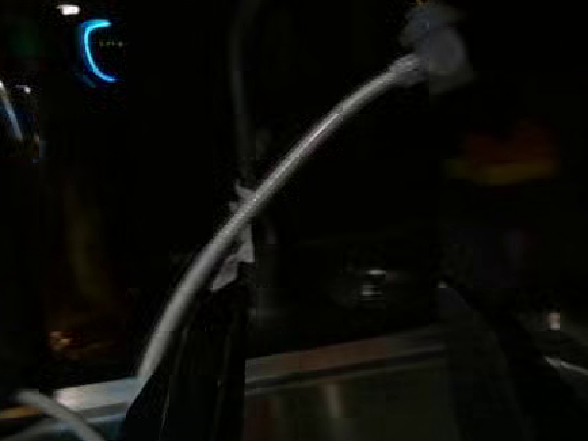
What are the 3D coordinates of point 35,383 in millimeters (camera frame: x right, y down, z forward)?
(-200, 126, 424)

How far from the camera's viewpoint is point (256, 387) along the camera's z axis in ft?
1.44

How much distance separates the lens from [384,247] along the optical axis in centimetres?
53.4

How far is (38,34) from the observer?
16.45 inches

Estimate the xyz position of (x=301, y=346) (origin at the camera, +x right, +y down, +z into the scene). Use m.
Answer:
(0.006, 0.105, 0.455)

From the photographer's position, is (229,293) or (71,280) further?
(71,280)

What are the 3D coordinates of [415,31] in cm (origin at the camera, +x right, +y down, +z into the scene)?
(8.2, -12.7, 36.6)

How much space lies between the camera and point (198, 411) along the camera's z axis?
72 mm

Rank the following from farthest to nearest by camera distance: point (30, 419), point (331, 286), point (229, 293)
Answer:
point (331, 286)
point (30, 419)
point (229, 293)

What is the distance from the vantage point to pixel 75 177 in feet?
1.38

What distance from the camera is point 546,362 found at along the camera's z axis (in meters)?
0.08

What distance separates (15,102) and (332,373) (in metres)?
0.32

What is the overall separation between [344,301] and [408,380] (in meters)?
0.09

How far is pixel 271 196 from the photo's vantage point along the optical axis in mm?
358

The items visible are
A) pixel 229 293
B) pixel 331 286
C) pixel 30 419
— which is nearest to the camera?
pixel 229 293

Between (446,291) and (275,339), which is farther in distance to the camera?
(275,339)

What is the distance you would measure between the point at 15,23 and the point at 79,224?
162 mm

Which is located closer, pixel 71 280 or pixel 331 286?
pixel 71 280

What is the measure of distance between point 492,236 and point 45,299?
375 millimetres

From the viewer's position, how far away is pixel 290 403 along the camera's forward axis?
0.44 meters

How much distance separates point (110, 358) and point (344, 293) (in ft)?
0.69

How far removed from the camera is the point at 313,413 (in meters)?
0.44

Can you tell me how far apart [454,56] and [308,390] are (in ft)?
0.90
